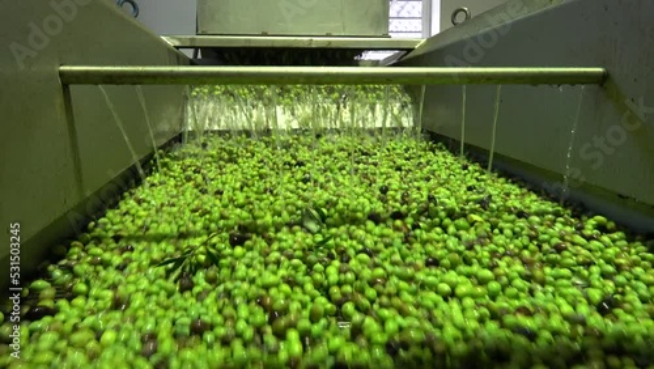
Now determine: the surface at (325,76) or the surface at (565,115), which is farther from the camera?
The surface at (565,115)

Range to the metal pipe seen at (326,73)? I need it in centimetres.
70.9 cm

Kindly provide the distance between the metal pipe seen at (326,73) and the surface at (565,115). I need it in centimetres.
51.5 cm

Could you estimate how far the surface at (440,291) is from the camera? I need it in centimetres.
64.2 cm

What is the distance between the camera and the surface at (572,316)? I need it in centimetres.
58.6 cm

